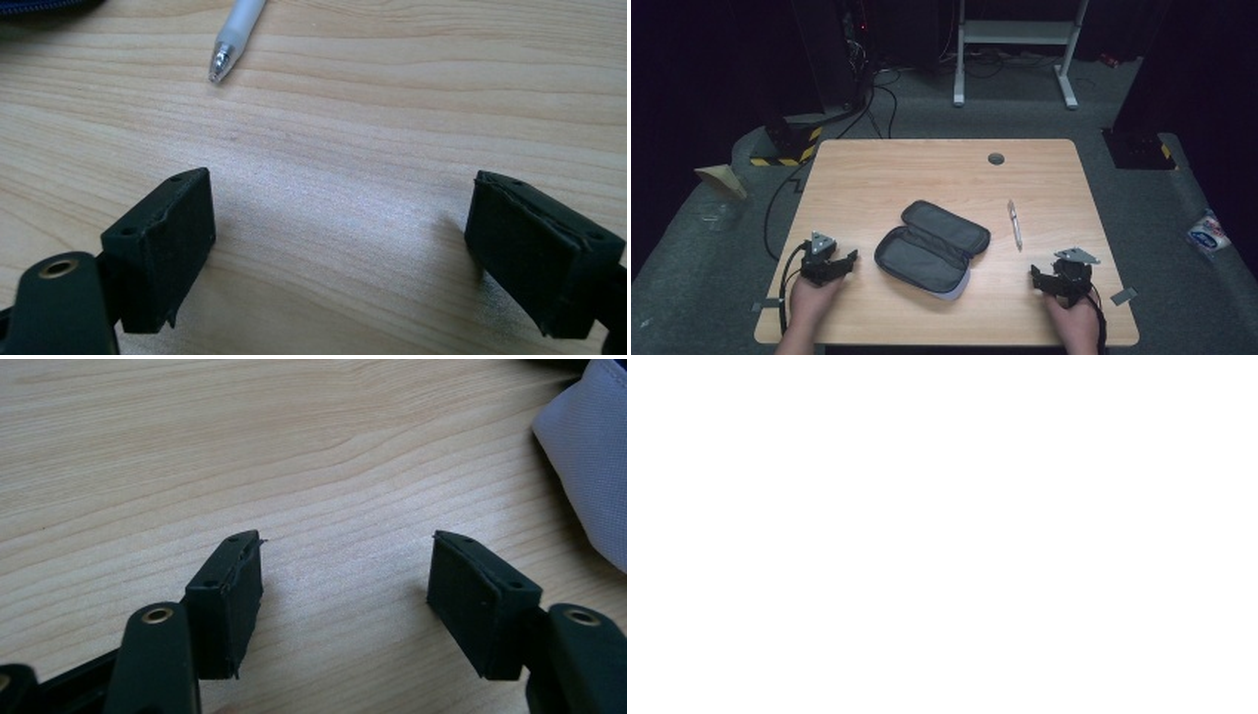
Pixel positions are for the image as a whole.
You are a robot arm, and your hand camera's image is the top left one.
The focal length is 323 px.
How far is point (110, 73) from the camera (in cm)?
13.2
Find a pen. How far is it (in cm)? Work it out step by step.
Position in the image: (236, 36)
Endpoints: (219, 32), (245, 45)
Span in pixels = √((245 - 219)² + (45 - 32)²) = 29 px
Physical span ≈ 1.1 cm
Depth = focal length · physical span / span in pixels = 323 · 1.1 / 29 = 12.3 cm
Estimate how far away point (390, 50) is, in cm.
13.9
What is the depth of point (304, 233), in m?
0.102
